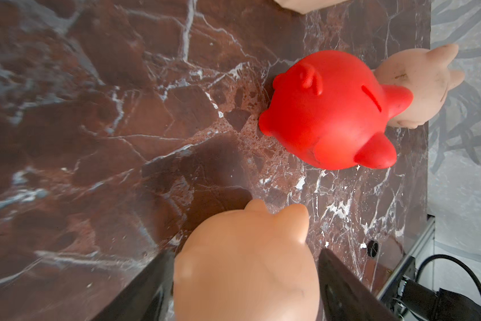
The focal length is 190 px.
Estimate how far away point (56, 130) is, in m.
0.13
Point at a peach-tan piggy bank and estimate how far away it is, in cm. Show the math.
Position in the image: (416, 68)
Opposite edges: (413, 48), (431, 117)
Apparent size = √((431 − 413)² + (117 − 48)²) = 71 px
Actual size ≈ 10.1 cm
Distance = focal length × actual size / apparent size = 190 × 10.1 / 71 = 27.0 cm
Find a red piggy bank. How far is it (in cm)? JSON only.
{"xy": [328, 113], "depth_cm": 15.4}
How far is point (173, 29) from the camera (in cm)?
16.5
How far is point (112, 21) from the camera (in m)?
0.14
